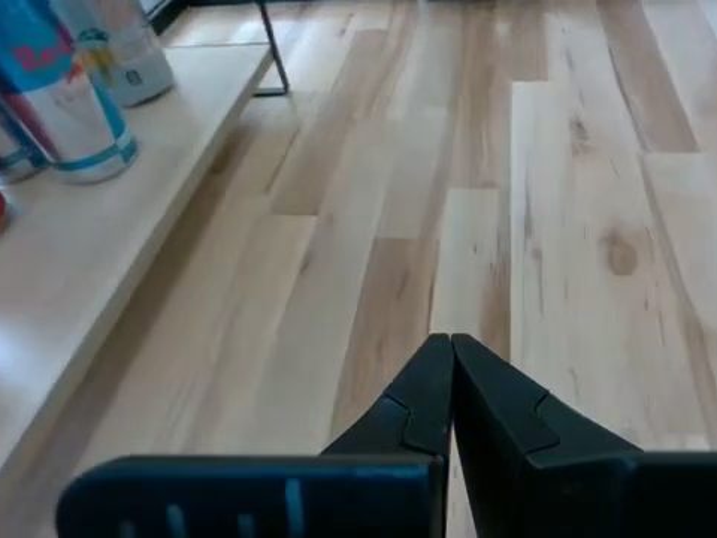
Question: Compared with point x=620, y=307, is point x=481, y=496 farther from the camera?
Answer: No.

Question: Range to point x=15, y=383?
Answer: 23.7 cm.

Question: What depth does the camera see point x=94, y=339 at?
Answer: 25.6 cm.

Question: What's the depth of point x=103, y=296 in this frame?
Answer: 26.6 cm.

Question: What's the distance to point x=386, y=325 from the camera position?
Answer: 27.5 cm.

Question: What depth does the camera see point x=704, y=296 at?
Answer: 24.8 cm.

